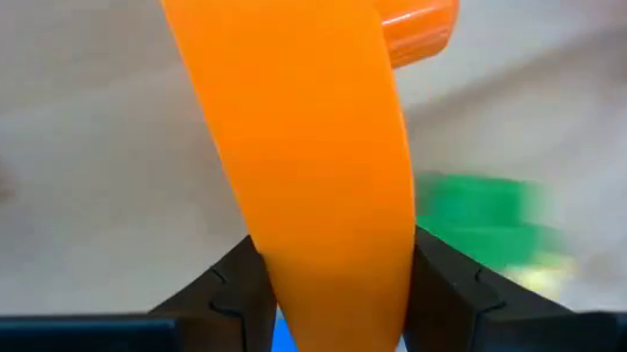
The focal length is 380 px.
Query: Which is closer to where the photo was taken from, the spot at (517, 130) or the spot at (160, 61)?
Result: The spot at (160, 61)
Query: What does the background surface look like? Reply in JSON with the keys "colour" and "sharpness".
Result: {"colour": "pale grey", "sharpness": "blurry"}
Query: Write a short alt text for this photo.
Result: A bright orange object seen close up between dark gripper fingers, with a blurry pale surface behind it.
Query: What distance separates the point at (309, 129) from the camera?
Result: 7.1 cm
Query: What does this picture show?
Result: It shows a close-up of a smooth orange object at a gripper's dark fingers, with a blurred green item and a pale surface in the background.
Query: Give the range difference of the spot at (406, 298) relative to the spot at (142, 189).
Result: -3.7 cm
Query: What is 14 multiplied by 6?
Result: 14 multiplied by 6 is 84.
